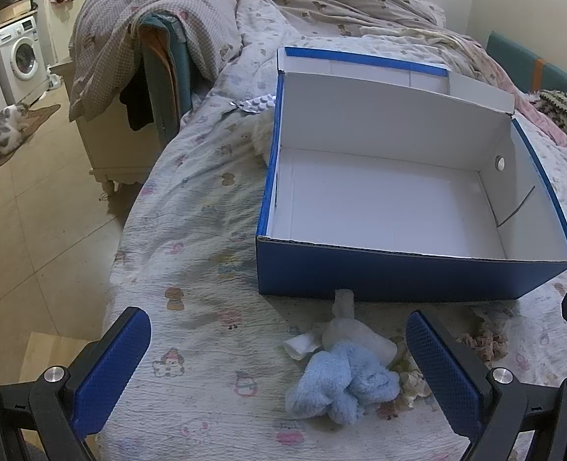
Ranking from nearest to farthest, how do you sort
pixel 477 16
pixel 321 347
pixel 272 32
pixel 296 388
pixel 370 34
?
pixel 296 388, pixel 321 347, pixel 272 32, pixel 370 34, pixel 477 16

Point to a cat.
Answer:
[9,127]

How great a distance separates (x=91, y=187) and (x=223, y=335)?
1.16m

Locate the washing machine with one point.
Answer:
(21, 55)

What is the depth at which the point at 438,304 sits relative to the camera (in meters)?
0.30

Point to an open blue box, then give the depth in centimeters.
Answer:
[406, 276], 23.9 centimeters

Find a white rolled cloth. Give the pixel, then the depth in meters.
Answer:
(351, 331), 0.230 meters

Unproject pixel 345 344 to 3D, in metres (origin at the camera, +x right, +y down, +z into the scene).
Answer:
(0.047, 0.087, 0.219)

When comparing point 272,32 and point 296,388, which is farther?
point 272,32

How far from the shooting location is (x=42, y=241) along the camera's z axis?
35.58 inches

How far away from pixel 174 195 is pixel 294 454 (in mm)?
325

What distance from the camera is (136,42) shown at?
472mm

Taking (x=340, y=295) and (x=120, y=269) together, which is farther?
(x=120, y=269)

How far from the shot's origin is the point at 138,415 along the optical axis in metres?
0.20

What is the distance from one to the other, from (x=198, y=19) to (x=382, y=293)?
58.1 cm

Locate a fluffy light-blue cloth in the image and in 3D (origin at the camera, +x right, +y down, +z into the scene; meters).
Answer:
[344,386], at (0.044, 0.111, 0.196)

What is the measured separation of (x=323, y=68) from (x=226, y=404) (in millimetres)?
546

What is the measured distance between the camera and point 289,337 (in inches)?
10.73

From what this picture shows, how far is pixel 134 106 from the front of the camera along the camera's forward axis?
72.9 cm

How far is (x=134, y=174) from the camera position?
3.160ft

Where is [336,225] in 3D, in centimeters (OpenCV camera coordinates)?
(6.2, -0.6, 35.6)

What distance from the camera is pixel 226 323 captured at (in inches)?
10.93
